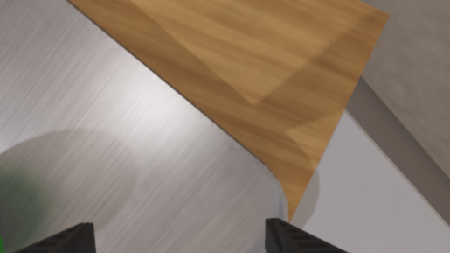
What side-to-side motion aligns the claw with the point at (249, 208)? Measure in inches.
Right: 1.5 inches.

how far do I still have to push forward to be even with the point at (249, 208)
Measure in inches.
About 1.9 inches.

